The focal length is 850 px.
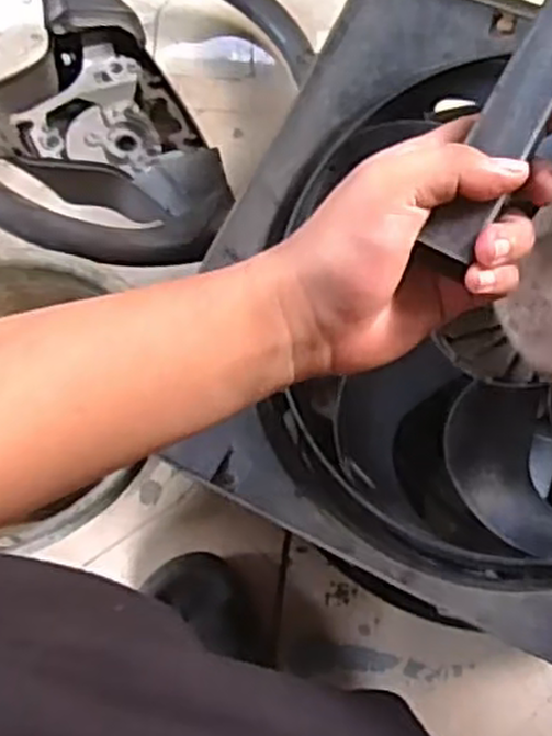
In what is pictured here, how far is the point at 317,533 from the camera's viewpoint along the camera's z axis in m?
0.587

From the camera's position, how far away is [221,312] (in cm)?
35.8

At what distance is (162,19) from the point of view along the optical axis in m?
0.882

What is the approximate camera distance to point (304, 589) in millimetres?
771

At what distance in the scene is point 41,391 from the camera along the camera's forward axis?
346 mm

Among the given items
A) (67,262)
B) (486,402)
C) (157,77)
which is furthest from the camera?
(157,77)

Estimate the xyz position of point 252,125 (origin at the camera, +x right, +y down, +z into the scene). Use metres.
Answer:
(-0.021, -0.247, 0.864)

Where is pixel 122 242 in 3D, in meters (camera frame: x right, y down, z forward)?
(-0.118, -0.101, 0.695)

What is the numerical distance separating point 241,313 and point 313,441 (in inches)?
10.90

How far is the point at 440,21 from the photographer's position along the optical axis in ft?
2.104

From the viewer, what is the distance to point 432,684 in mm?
732

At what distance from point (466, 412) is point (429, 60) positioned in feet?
0.922

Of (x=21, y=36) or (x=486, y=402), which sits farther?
(x=21, y=36)

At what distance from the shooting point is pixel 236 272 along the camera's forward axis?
14.45 inches

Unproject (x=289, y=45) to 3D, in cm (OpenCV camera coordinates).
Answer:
(1.4, -32.3, 83.7)

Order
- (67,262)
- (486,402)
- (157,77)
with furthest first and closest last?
(157,77) > (67,262) > (486,402)

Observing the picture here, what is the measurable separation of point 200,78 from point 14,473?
0.608 m

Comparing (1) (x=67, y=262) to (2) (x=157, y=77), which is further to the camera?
(2) (x=157, y=77)

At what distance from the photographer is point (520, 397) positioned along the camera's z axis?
0.578 meters

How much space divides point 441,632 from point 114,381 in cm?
49.0

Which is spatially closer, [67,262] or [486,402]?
[486,402]

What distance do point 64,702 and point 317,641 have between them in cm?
46.1

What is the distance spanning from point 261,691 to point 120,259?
408 millimetres
